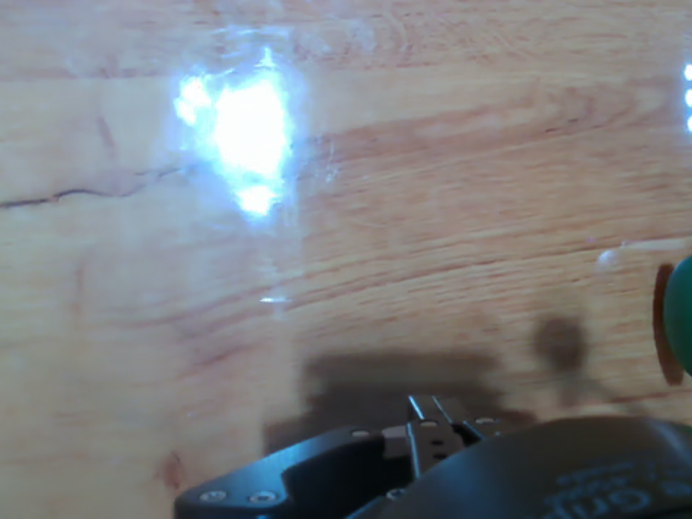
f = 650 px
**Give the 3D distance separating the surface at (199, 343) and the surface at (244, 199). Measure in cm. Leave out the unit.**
7.4

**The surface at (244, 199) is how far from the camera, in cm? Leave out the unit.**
31.6

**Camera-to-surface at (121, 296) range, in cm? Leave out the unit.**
31.1

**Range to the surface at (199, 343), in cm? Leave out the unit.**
31.7

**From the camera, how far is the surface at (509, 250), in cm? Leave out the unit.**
33.3

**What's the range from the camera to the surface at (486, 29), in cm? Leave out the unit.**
32.6

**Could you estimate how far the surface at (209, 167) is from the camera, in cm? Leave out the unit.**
31.4

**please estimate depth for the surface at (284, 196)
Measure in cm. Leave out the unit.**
31.9

